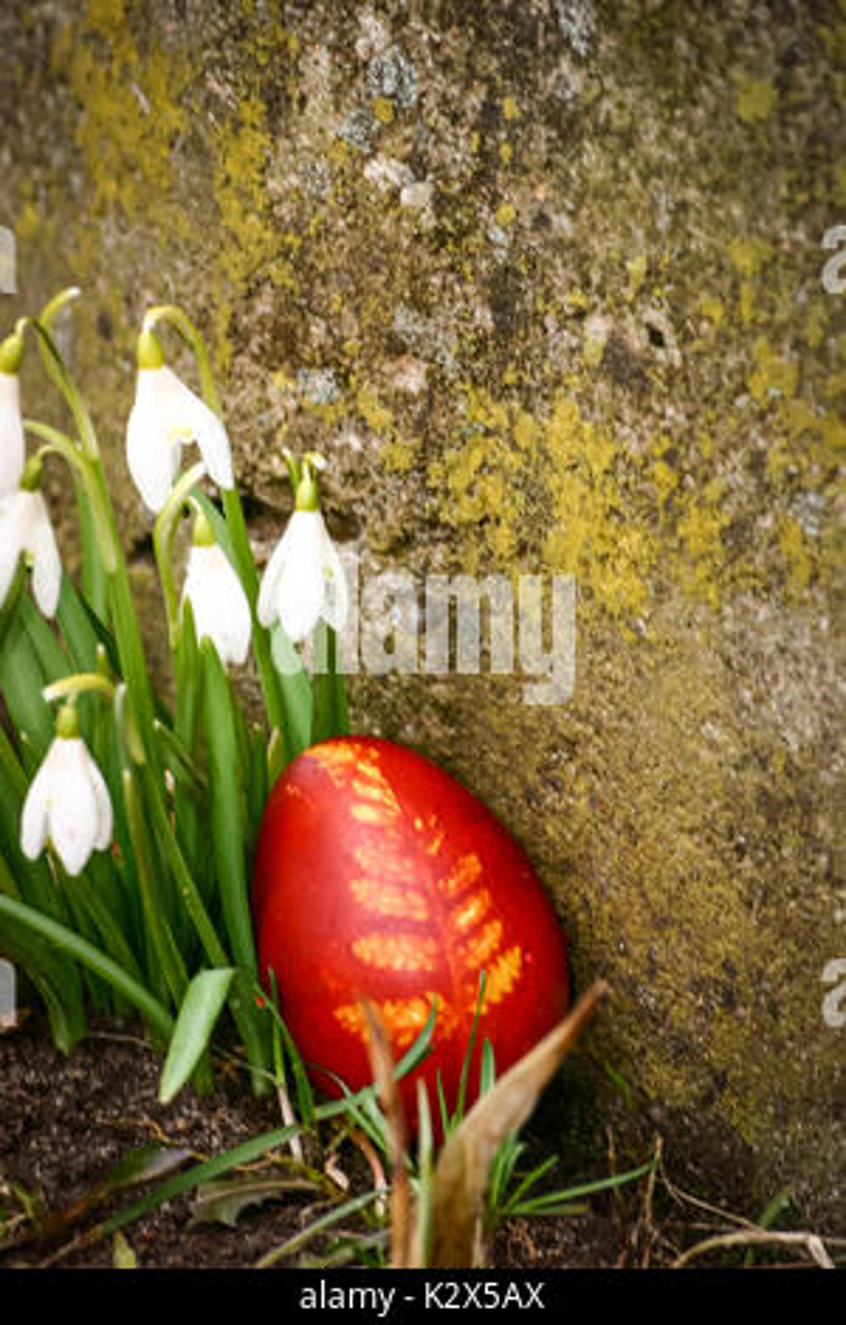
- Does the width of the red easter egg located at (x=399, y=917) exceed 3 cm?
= Yes
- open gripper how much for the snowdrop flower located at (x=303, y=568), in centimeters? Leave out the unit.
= 1.2
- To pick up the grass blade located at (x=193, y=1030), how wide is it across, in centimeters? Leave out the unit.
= 0.6
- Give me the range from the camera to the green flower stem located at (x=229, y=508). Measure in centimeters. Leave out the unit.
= 36.7
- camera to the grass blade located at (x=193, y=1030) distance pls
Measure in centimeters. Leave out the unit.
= 33.4
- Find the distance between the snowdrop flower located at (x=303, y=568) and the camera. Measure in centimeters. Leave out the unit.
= 34.1
